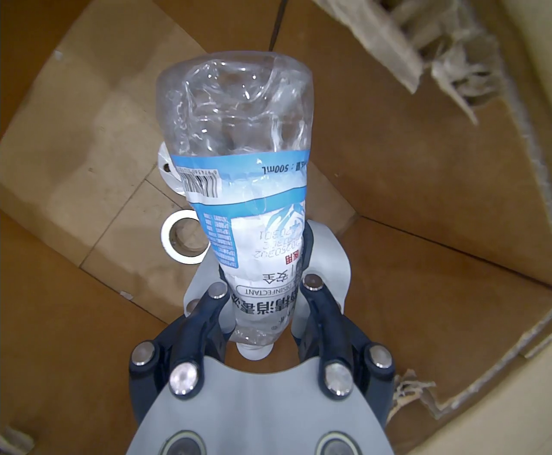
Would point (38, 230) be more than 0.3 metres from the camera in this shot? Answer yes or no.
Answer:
no
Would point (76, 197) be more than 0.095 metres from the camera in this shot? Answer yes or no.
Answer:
yes
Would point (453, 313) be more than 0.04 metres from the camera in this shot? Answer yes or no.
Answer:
yes
